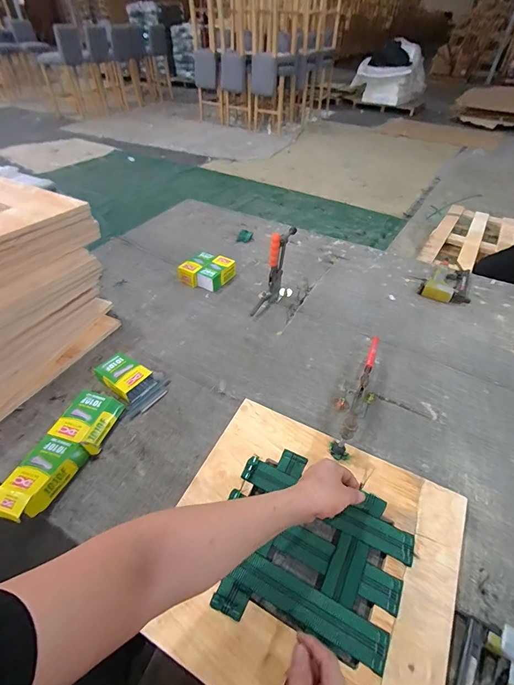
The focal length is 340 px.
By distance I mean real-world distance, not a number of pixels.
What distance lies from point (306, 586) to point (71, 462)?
0.447m

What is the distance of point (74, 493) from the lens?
1.955 ft

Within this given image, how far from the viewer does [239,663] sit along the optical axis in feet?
1.408

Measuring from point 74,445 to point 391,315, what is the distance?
85.0 centimetres

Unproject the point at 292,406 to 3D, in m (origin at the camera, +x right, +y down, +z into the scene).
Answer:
(0.078, 0.139, 0.737)

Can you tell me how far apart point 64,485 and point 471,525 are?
0.701m

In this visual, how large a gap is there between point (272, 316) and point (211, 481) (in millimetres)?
491

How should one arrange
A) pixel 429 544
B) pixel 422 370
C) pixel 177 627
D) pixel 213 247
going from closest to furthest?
pixel 177 627 < pixel 429 544 < pixel 422 370 < pixel 213 247

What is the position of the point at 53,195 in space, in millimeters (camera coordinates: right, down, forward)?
(-446, -323, 740)

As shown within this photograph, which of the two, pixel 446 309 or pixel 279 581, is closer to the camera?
pixel 279 581

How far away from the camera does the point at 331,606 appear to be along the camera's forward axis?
46.9cm

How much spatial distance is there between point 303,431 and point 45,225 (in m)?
0.662

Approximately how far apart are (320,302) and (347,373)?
278mm

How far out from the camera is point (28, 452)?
2.053ft

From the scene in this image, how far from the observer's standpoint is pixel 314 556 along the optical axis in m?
0.522

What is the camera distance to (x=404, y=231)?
244.2 centimetres

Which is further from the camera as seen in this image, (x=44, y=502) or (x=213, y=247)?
(x=213, y=247)

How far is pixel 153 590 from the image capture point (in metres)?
0.330

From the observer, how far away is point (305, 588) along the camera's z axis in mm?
488

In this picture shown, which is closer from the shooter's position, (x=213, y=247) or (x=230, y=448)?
(x=230, y=448)

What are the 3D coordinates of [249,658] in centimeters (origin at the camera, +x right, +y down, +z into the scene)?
(-1.0, 40.6, 43.3)

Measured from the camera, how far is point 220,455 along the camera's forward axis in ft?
2.079

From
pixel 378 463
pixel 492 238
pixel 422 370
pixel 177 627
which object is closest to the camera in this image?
pixel 177 627
